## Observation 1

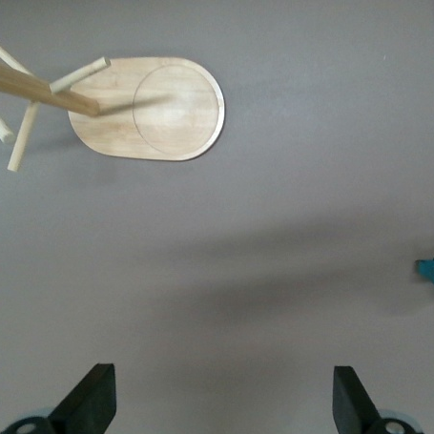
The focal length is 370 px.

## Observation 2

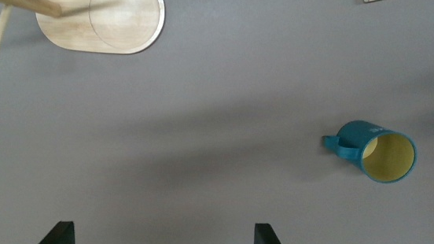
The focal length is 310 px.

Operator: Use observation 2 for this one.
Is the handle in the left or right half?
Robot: right
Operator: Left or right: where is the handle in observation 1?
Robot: right
